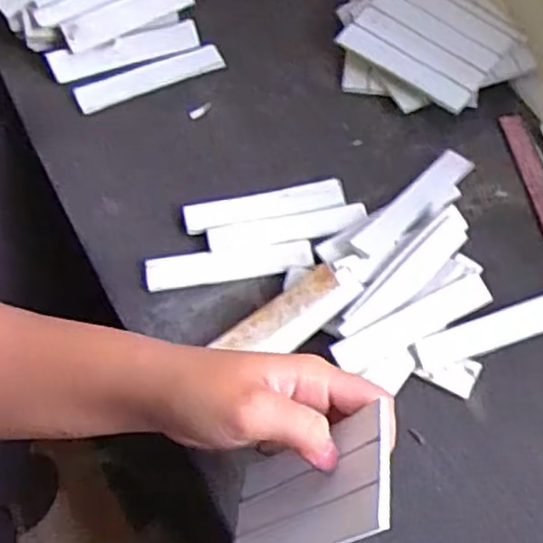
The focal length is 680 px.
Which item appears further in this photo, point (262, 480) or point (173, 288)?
point (173, 288)

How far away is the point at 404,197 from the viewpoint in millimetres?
454

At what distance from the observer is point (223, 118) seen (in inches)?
19.78

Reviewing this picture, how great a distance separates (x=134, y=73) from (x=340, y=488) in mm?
353

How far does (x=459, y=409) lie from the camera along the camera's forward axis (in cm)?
40.5

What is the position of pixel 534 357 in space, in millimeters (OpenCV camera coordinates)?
(167, 55, 411)

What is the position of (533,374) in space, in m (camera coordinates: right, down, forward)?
(0.164, 0.065, 0.408)

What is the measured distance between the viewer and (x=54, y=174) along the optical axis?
48.6cm

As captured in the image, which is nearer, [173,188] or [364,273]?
[364,273]

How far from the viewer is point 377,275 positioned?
42.3 centimetres

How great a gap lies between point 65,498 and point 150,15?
1.283 ft

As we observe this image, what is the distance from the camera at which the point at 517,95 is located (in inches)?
19.05

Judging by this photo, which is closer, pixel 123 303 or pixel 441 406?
pixel 441 406

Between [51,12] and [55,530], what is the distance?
0.40 metres

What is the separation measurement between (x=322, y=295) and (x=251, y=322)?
0.156 ft

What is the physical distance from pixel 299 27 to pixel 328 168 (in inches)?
5.25

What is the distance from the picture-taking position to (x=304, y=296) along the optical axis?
1.382 feet

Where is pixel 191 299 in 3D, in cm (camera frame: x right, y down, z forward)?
(-5.0, 1.8, 44.3)

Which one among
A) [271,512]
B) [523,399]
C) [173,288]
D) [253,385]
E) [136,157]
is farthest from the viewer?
[136,157]

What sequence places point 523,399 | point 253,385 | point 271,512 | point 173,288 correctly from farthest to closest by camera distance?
point 173,288, point 523,399, point 271,512, point 253,385

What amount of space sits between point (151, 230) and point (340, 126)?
155mm

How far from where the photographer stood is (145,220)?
47.4 centimetres

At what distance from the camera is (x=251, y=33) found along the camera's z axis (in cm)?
53.5
